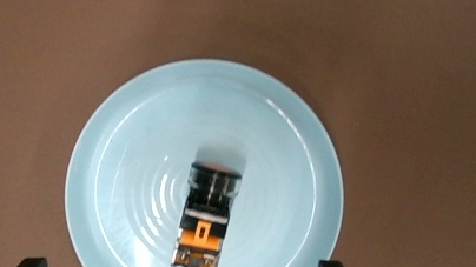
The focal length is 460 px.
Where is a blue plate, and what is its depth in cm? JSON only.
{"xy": [183, 113], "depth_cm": 31.7}
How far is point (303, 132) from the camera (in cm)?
31.0
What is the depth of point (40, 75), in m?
0.322
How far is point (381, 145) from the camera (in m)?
0.322
